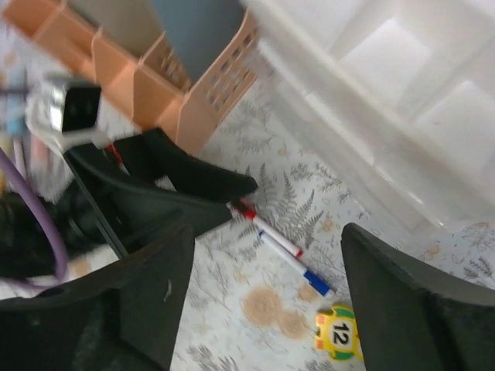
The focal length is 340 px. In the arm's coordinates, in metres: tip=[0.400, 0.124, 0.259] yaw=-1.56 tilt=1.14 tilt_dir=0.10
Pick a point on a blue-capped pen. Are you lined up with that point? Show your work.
Blue-capped pen: pixel (317, 282)
Going straight down, the gripper lands at: (313, 258)
Gap right in the image ≈ 0.005 m
Gap up in the image ≈ -0.027 m
Image right, in the arm's axes = (cos(yaw), sin(yaw)) = (cos(-1.56), sin(-1.56)) = (0.011, -1.000)
Image up, in the arm's axes = (-sin(yaw), cos(yaw)) = (1.000, 0.011)
Move = gap right × image right + gap up × image up = 0.005 × (0.011, -1.000) + (-0.027) × (1.000, 0.011) = (-0.027, -0.005) m
Target = tip + move = (0.400, 0.124) + (-0.027, -0.005) = (0.373, 0.119) m
Distance to move = √((-0.027)² + (-0.005)²) = 0.027 m
Lined up (within 0.02 m)? 0.027 ≥ 0.02, so no
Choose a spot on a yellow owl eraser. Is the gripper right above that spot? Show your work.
Yellow owl eraser: pixel (337, 336)
Going straight down, the gripper lands at: (313, 258)
Gap right in the image ≈ 0.024 m
Gap up in the image ≈ -0.082 m
Image right, in the arm's axes = (cos(yaw), sin(yaw)) = (cos(-1.56), sin(-1.56)) = (0.011, -1.000)
Image up, in the arm's axes = (-sin(yaw), cos(yaw)) = (1.000, 0.011)
Move = gap right × image right + gap up × image up = 0.024 × (0.011, -1.000) + (-0.082) × (1.000, 0.011) = (-0.082, -0.025) m
Target = tip + move = (0.400, 0.124) + (-0.082, -0.025) = (0.318, 0.099) m
Distance to move = √((-0.082)² + (-0.025)²) = 0.086 m
Lined up (within 0.02 m)? 0.086 ≥ 0.02, so no
